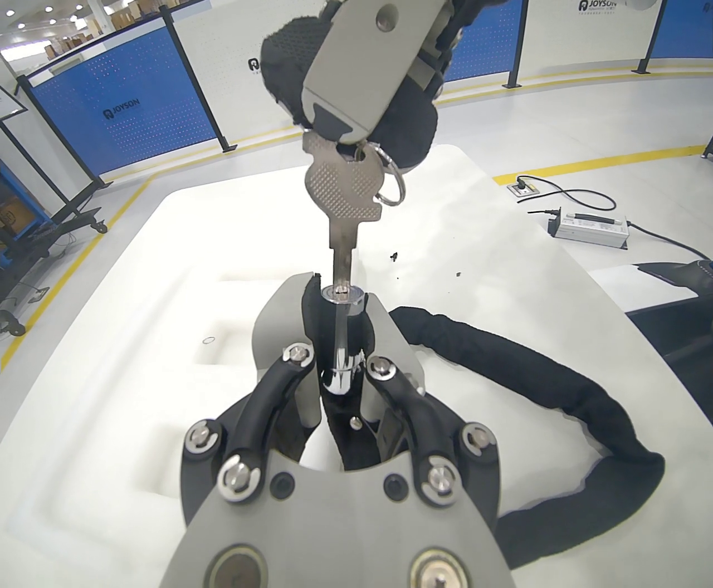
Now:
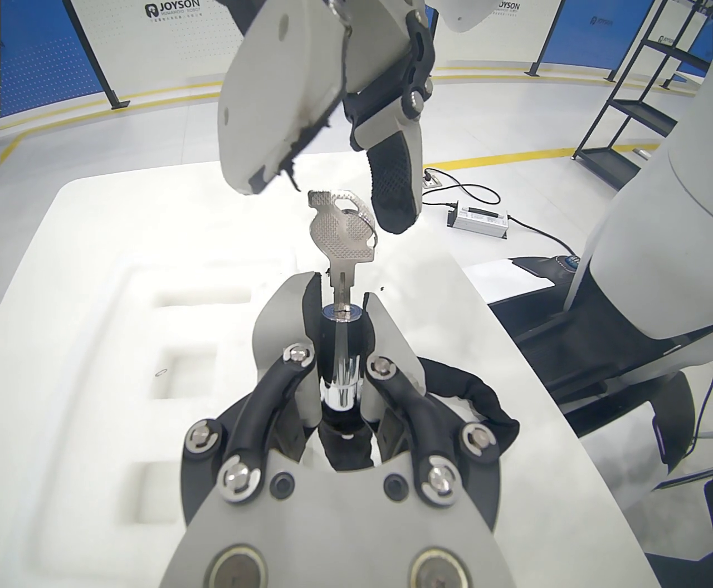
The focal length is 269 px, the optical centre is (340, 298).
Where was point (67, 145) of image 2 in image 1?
[187, 183]
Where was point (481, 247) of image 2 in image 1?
[593, 259]
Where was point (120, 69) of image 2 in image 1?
[229, 118]
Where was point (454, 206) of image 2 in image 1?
[556, 213]
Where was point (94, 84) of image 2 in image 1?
[210, 132]
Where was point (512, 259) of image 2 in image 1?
[639, 265]
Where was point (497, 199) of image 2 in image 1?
[611, 205]
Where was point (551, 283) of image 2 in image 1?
[694, 293]
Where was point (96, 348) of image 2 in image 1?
[161, 317]
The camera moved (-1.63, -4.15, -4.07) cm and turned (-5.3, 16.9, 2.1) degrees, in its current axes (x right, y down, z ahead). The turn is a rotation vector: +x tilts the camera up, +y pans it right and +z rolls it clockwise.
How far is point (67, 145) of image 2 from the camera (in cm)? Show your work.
Match in image 1: (187, 183)
Lens distortion: too large to triangulate
Estimated depth: about 178.7 cm
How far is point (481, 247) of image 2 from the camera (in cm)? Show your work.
Match in image 1: (593, 259)
Lens distortion: too large to triangulate
Estimated depth: about 127.7 cm
